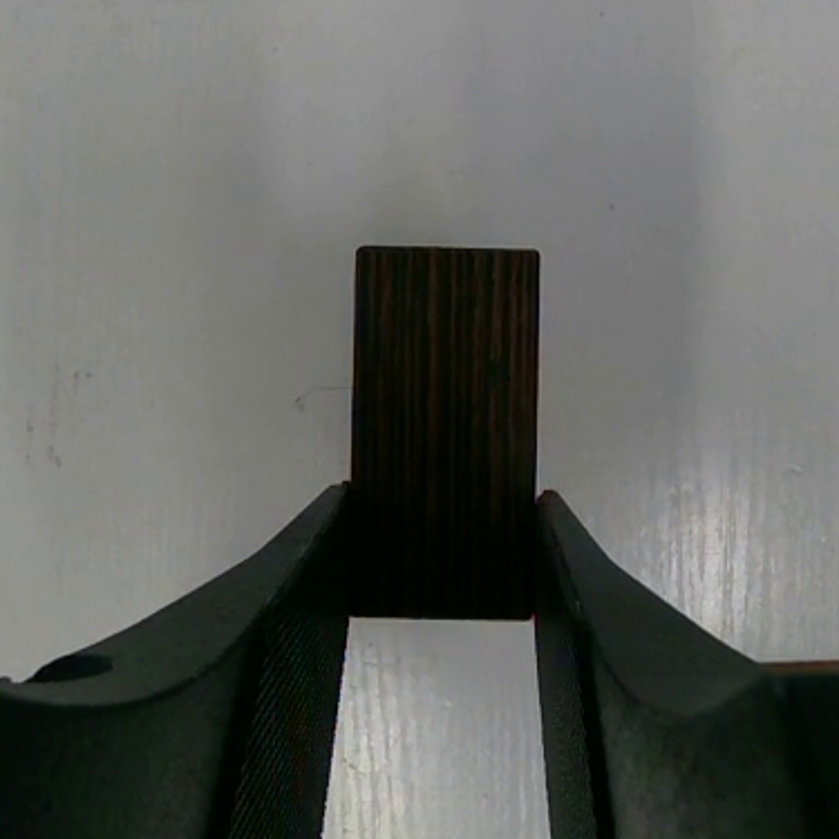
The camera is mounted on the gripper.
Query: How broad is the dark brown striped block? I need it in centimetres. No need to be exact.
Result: 3
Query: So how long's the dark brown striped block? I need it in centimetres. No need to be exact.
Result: 6
